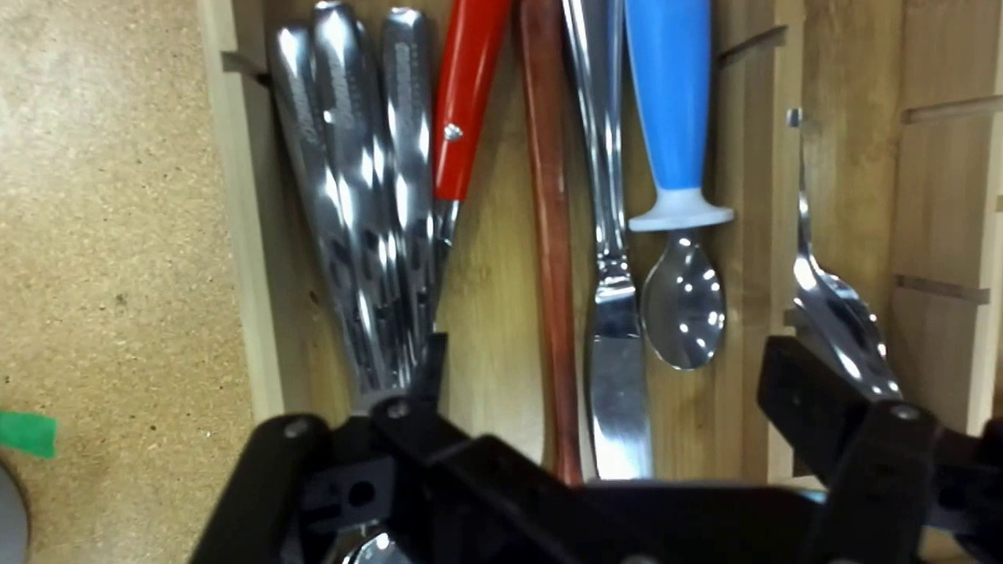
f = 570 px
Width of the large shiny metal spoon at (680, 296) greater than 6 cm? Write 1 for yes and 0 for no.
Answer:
0
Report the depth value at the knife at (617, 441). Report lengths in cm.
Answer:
18.0 cm.
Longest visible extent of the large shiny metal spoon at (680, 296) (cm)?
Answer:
4.2 cm.
